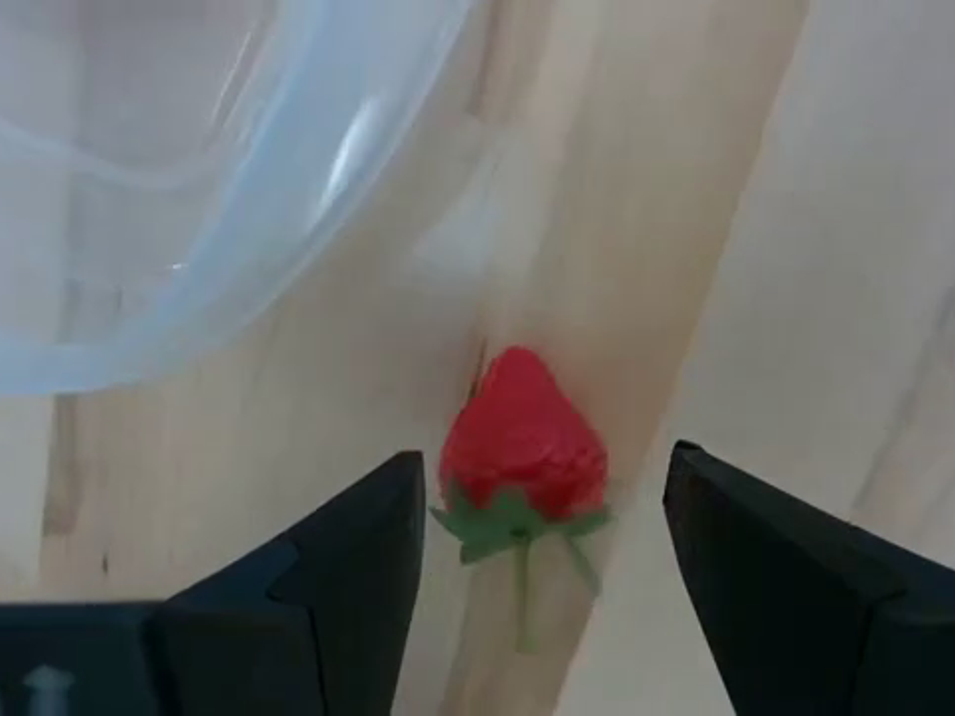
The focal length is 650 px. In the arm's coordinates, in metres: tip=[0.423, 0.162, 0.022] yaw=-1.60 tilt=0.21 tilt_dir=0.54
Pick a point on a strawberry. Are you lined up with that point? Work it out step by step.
Strawberry: at (522, 456)
Where the gripper would land: (541, 474)
Offset right in the picture ≈ -0.003 m
Offset up in the picture ≈ 0.003 m
Picture right, in the arm's axes = (cos(yaw), sin(yaw)) = (cos(-1.60), sin(-1.60)) = (-0.029, -1.000)
Picture up, in the arm's axes = (-sin(yaw), cos(yaw)) = (1.000, -0.029)
Move = offset right × picture right + offset up × picture up = -0.003 × (-0.029, -1.000) + 0.003 × (1.000, -0.029) = (0.003, 0.003) m
Target = tip + move = (0.423, 0.162) + (0.003, 0.003) = (0.426, 0.165) m
Length of the move = √(0.003² + 0.003²) = 0.004 m
Lined up (within 0.02 m)? 0.004 < 0.02, so yes
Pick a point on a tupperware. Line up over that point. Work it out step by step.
Tupperware: at (138, 179)
Where the gripper would land: (541, 474)
Offset right in the picture ≈ -0.081 m
Offset up in the picture ≈ 0.052 m
Picture right, in the arm's axes = (cos(yaw), sin(yaw)) = (cos(-1.60), sin(-1.60)) = (-0.029, -1.000)
Picture up, in the arm's axes = (-sin(yaw), cos(yaw)) = (1.000, -0.029)
Move = offset right × picture right + offset up × picture up = -0.081 × (-0.029, -1.000) + 0.052 × (1.000, -0.029) = (0.054, 0.079) m
Target = tip + move = (0.423, 0.162) + (0.054, 0.079) = (0.477, 0.241) m
Length of the move = √(0.054² + 0.079²) = 0.096 m
Already lined up (within 0.02 m)? 0.096 ≥ 0.02, so no
